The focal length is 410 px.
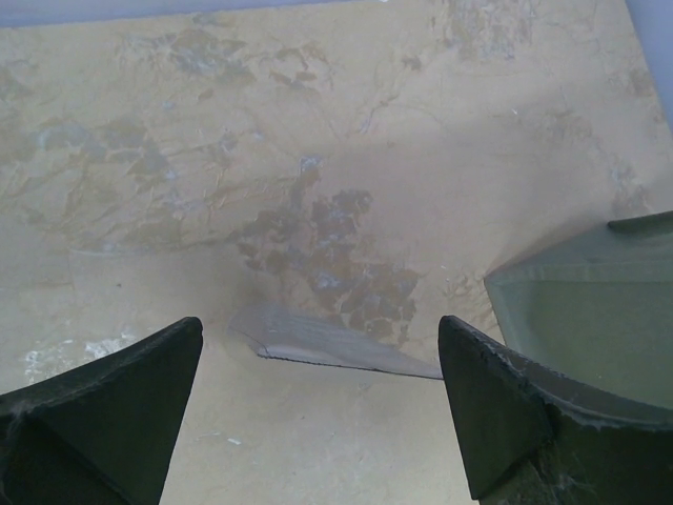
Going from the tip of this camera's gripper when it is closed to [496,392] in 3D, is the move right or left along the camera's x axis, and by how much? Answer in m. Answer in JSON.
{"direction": "right", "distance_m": 0.044}

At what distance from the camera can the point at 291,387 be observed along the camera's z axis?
0.32 m

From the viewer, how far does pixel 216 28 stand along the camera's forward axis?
0.33 metres

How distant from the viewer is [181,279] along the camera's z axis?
29.9 cm

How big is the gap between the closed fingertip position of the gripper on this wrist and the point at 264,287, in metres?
0.18

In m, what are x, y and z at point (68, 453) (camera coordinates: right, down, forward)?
(-0.050, 0.036, 0.074)

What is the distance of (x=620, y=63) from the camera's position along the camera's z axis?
0.55 metres

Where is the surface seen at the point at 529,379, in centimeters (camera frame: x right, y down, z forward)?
(4.0, 2.6, 8.7)

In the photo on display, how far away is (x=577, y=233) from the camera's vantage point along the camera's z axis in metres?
0.47

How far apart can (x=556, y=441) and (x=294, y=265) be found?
0.909 feet

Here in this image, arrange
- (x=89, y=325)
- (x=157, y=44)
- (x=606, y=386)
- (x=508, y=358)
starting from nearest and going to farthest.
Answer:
(x=508, y=358)
(x=89, y=325)
(x=157, y=44)
(x=606, y=386)

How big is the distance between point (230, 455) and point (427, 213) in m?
0.27

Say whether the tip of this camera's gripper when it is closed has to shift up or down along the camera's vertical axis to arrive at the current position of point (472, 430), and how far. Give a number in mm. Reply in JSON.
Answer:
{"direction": "down", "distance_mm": 23}

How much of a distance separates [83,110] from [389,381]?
316mm

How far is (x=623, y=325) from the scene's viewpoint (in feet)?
0.99

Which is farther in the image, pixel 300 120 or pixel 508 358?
pixel 300 120

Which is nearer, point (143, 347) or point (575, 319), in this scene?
point (143, 347)

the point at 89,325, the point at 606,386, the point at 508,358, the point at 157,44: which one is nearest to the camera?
the point at 508,358

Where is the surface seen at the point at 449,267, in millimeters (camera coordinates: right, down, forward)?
(104, 11, 395)

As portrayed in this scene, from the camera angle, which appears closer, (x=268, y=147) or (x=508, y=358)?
(x=508, y=358)

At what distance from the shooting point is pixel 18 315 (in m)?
0.26

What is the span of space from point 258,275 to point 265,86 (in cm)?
15.9

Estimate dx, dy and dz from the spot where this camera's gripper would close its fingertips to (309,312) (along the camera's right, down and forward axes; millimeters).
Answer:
(-18, 22, 186)

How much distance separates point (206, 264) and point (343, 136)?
165mm

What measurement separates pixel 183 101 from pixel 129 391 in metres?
0.28

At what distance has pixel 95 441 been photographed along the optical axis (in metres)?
0.08

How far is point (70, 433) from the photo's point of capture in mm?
74
